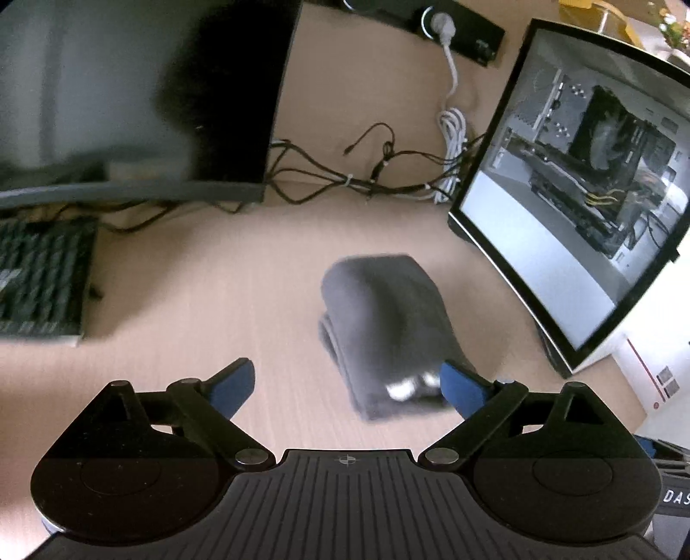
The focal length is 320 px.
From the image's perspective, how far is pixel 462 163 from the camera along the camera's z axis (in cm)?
54.2

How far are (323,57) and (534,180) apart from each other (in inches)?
13.61

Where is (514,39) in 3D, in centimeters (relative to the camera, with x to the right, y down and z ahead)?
(29.9, -44.0, 38.6)

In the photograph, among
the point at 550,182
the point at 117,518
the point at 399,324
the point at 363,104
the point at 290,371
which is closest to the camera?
the point at 117,518

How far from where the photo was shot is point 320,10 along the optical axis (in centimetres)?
31.6

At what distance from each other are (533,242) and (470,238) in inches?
5.06

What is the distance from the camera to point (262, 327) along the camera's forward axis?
11.42 inches

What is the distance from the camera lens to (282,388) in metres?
0.25

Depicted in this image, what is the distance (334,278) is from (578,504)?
229 mm

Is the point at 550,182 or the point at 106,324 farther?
the point at 550,182

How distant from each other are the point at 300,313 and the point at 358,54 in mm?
372

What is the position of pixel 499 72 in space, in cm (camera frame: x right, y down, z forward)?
(27.7, -38.6, 43.7)

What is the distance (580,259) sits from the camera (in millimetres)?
321

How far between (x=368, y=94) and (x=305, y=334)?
0.37 metres

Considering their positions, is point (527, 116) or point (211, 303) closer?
point (211, 303)

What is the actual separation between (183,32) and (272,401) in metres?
0.30

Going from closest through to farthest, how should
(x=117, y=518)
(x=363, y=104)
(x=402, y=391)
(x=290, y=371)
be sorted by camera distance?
(x=117, y=518)
(x=402, y=391)
(x=290, y=371)
(x=363, y=104)

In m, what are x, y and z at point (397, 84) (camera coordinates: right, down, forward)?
(0.081, -0.314, 0.425)

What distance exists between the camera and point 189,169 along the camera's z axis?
0.24 m

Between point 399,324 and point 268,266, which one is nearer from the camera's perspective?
point 399,324

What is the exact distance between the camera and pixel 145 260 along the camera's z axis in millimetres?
303

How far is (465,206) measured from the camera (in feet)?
1.73

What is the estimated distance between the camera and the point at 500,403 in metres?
0.09
